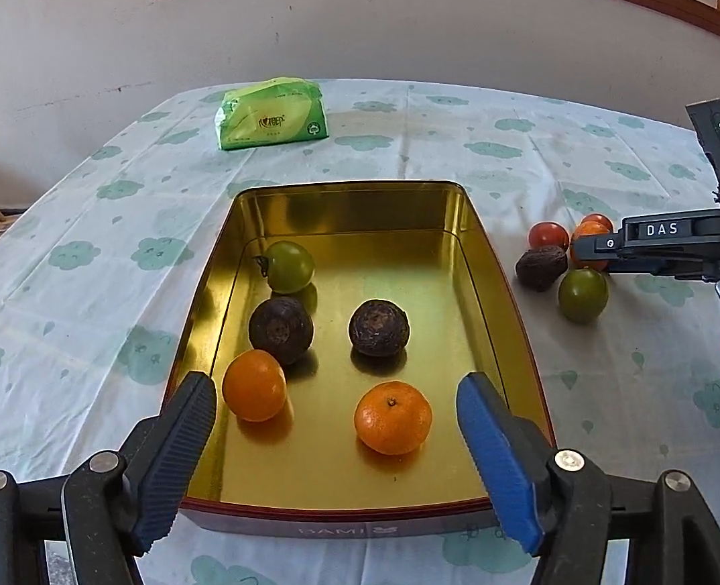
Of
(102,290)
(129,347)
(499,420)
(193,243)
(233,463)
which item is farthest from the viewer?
(193,243)

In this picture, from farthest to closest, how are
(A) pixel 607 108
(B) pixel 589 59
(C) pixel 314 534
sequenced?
(A) pixel 607 108 > (B) pixel 589 59 > (C) pixel 314 534

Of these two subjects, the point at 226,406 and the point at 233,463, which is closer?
the point at 233,463

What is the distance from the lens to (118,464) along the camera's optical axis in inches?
2.72

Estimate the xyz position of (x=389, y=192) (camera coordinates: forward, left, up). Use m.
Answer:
(0.311, -0.023, 0.077)

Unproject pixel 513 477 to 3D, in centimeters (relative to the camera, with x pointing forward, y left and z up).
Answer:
(7.7, -3.3, -3.9)

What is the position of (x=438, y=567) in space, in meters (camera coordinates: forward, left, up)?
(0.162, -0.039, -0.130)

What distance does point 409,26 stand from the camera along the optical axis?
76.5cm

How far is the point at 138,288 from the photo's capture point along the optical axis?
29.9 centimetres

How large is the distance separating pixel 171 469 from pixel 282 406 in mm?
137

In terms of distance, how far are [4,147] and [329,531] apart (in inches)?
73.59

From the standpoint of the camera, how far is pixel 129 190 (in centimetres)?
41.7

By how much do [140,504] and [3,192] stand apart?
2.056 metres

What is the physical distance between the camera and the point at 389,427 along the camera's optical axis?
0.627ft

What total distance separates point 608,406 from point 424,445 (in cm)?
12.1

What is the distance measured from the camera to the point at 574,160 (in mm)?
448

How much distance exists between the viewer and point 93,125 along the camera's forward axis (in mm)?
1040

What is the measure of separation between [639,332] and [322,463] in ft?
0.791

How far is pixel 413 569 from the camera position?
0.162 m

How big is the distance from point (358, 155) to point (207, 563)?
1.354 feet

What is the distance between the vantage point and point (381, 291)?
0.294 metres

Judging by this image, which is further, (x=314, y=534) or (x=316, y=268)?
(x=316, y=268)
